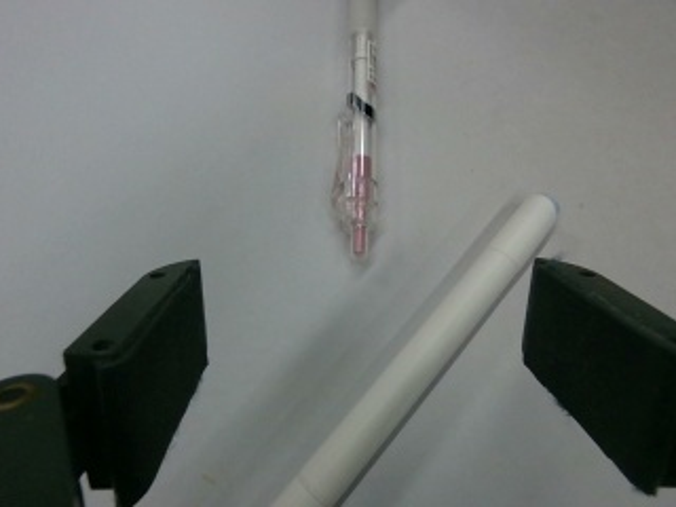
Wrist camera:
### Judge whether the spot at pixel [324, 127] lies more than 390 millimeters away from the camera. Answer yes or no.
no

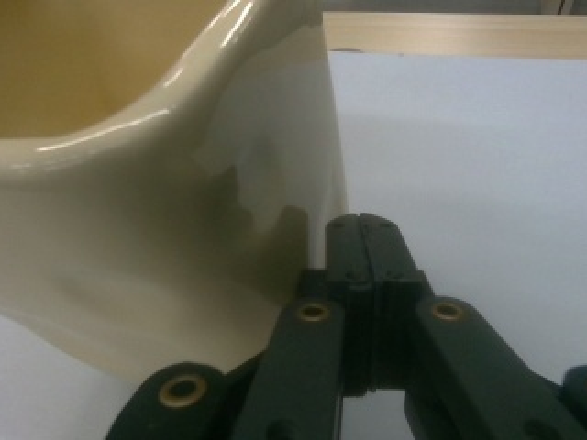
### Judge whether the spot at pixel [391, 167] lies more than 400 millimeters away from the camera. Answer yes or no.
no

